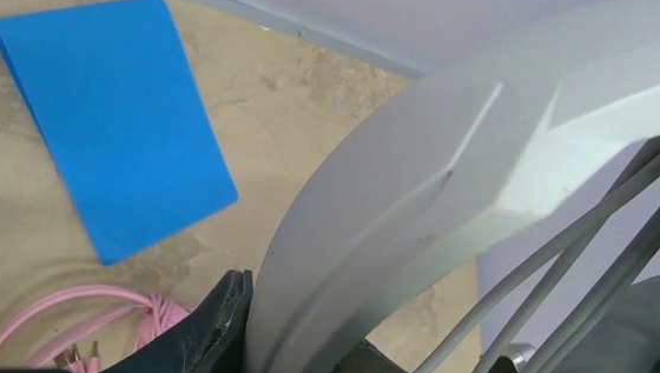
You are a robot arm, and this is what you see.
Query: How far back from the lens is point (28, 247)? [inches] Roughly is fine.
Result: About 16 inches.
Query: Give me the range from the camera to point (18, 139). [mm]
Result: Roughly 408 millimeters from the viewpoint.
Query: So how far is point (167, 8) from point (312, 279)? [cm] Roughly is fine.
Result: They're about 49 centimeters apart.
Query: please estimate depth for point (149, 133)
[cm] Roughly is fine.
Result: 48 centimeters, roughly.
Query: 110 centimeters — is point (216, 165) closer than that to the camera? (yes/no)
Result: Yes
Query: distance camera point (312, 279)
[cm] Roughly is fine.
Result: Point (312, 279) sits about 7 centimeters away.
